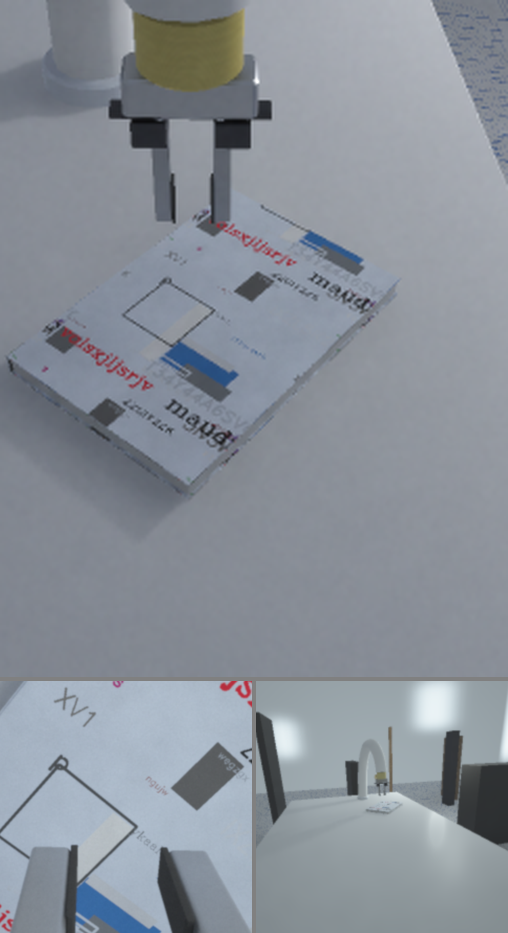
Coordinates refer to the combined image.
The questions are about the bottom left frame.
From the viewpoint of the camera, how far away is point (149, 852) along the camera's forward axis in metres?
0.19

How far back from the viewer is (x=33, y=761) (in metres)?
0.16

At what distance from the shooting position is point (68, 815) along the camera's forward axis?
0.575 ft

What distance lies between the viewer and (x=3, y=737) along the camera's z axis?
15.9 cm

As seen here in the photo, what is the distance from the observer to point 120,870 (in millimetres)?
189

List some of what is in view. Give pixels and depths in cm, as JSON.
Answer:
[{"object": "book", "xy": [132, 781], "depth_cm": 17.2}]

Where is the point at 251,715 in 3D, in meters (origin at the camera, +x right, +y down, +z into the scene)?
(0.048, -0.035, 0.165)

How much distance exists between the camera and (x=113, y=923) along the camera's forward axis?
0.20 m

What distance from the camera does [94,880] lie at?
0.624 ft

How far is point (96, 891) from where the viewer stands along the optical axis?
0.632 ft
